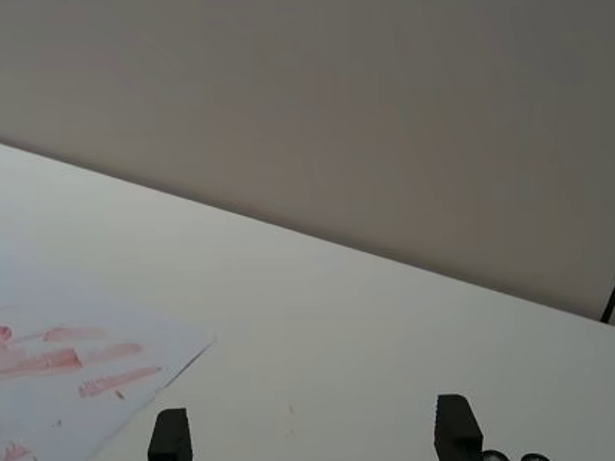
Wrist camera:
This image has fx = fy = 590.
Q1. what depth is the surface at [111, 143] at
Report lengths in mm.
A1. 505 mm.

Q2. Is the distance from the camera to the surface at [276, 458] greater than the distance to the surface at [257, 115]?
A2. No.

Q3. At what distance from the camera does the surface at [582, 146] appear? Report lengths in mm.
A3. 352 mm.

Q4. Tell me the distance from the viewpoint to the surface at [487, 399]. Report lengths in mm.
A4. 319 mm.

Q5. Range to the surface at [393, 345]? Report lengths in mm.
A5. 352 mm.

